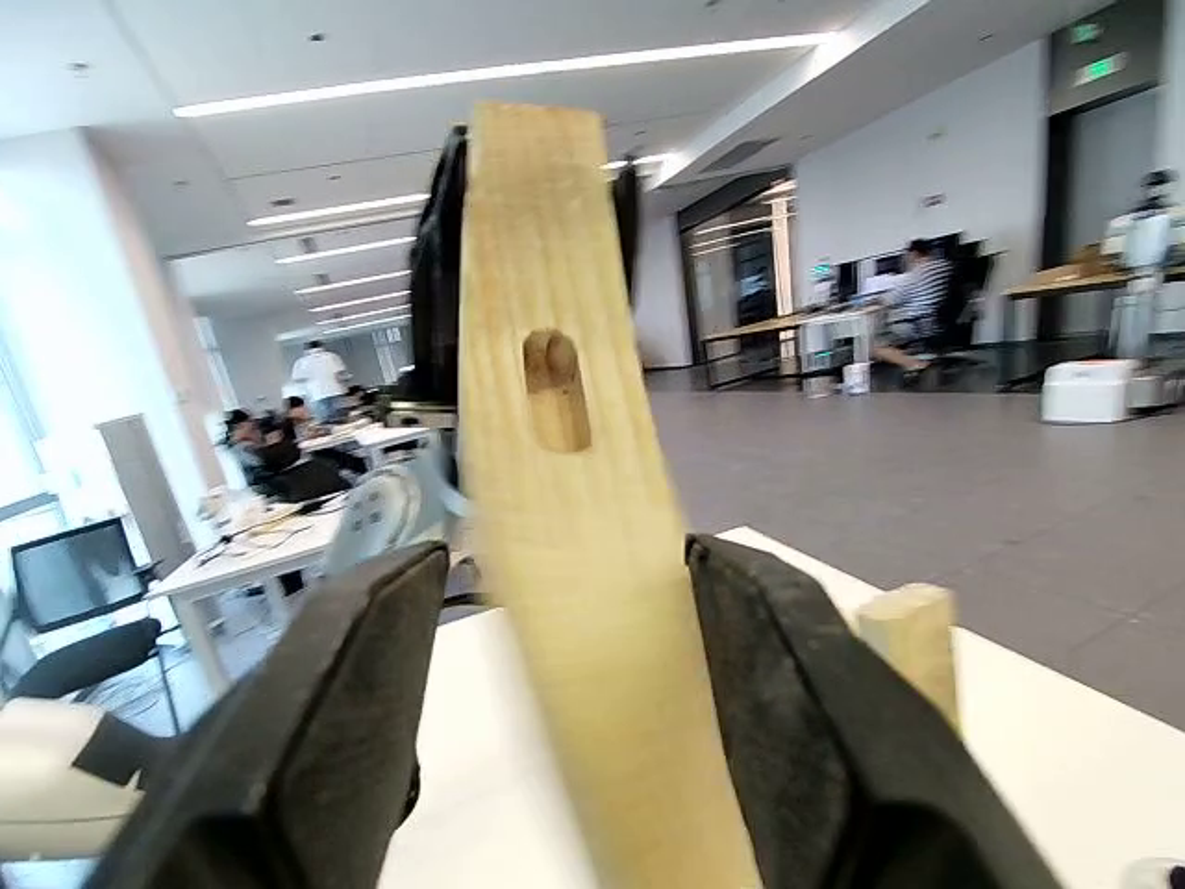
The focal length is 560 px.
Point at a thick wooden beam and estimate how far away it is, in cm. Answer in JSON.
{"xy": [578, 532], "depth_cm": 10.5}
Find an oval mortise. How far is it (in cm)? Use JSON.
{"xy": [548, 352], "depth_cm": 12.4}
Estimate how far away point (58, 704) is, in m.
0.286
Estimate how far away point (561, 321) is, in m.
0.123
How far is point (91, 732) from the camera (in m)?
0.275
